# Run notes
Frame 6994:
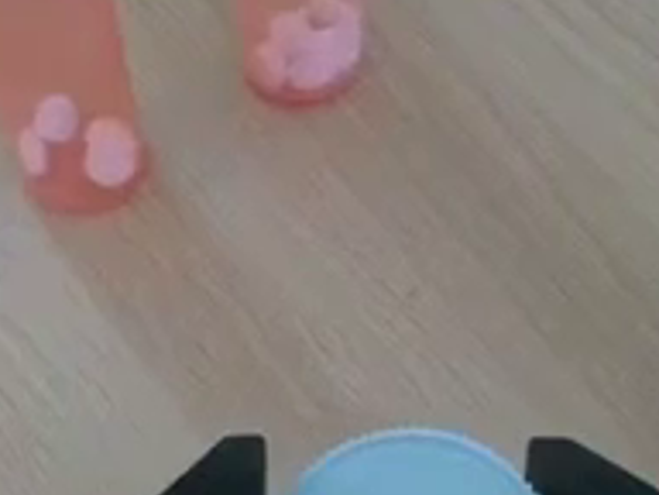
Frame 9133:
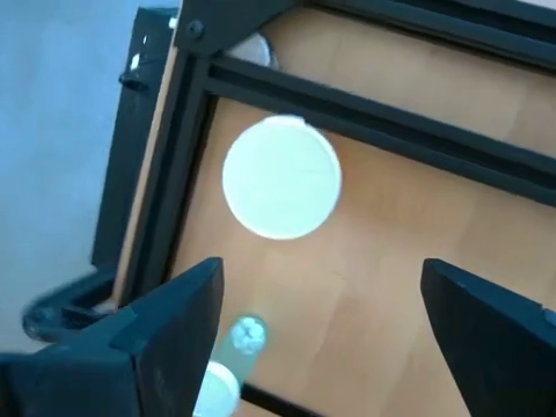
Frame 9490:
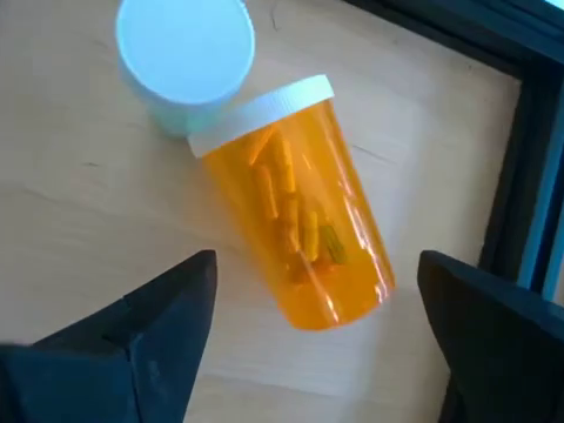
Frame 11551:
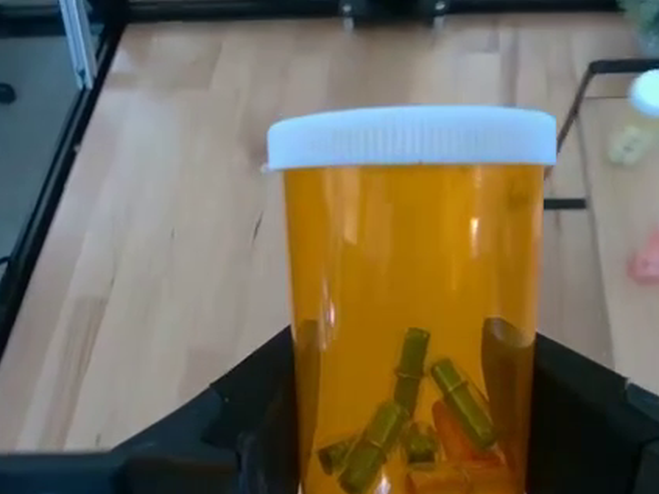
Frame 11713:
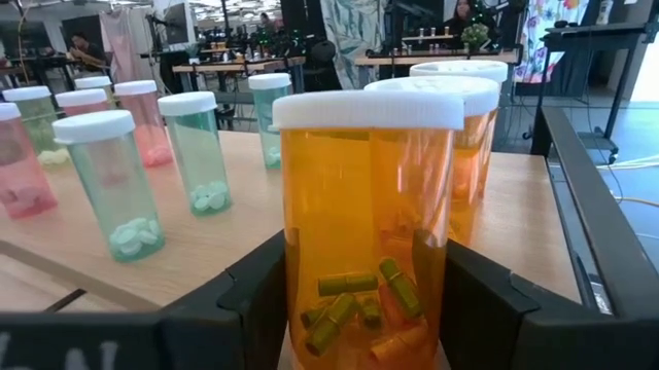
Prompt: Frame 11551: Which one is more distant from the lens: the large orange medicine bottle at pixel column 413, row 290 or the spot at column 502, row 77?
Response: The spot at column 502, row 77 sits farther back.

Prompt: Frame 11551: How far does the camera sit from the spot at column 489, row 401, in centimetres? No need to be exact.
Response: 7 centimeters.

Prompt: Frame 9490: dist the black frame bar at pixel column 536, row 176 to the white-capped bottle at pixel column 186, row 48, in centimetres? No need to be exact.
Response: Just about 14 centimeters.

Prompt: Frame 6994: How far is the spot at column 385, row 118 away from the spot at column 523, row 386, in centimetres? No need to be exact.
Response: Around 6 centimeters.

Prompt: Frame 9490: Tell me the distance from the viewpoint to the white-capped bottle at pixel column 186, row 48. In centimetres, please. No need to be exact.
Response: 7 centimeters.

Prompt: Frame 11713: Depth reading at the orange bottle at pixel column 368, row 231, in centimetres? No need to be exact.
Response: It's 7 centimeters away.

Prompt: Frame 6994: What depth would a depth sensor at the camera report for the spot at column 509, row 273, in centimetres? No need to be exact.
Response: Its depth is about 18 centimeters.

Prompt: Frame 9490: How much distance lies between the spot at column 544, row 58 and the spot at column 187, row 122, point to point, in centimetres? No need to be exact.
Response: Around 15 centimeters, point to point.

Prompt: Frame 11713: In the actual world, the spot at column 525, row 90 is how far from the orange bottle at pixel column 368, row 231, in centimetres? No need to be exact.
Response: Around 446 centimeters, point to point.

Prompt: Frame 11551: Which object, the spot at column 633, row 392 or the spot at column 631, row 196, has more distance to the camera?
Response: Looks like the spot at column 631, row 196.

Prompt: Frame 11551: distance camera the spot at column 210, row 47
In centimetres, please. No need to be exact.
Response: I'd estimate 63 centimeters.

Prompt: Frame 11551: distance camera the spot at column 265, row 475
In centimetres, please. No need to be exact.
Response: About 6 centimeters from the camera.

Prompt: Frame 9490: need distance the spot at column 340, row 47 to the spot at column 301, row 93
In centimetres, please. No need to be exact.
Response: Somewhere around 6 centimeters.

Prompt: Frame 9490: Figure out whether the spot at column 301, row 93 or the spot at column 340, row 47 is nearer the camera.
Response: Going with the spot at column 301, row 93.

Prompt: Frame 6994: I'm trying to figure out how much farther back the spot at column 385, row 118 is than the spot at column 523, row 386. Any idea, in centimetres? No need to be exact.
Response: The spot at column 385, row 118 sits 3 centimeters further back.

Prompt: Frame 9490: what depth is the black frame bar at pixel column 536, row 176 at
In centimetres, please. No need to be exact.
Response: It's about 15 centimeters away.

